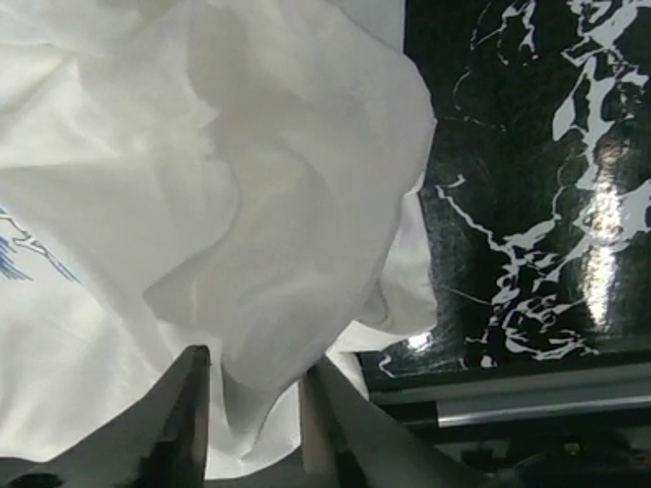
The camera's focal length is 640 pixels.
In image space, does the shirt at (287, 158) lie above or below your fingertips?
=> above
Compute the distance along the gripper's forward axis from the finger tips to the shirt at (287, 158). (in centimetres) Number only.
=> 4.0
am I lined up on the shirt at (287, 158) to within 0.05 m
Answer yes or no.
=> yes
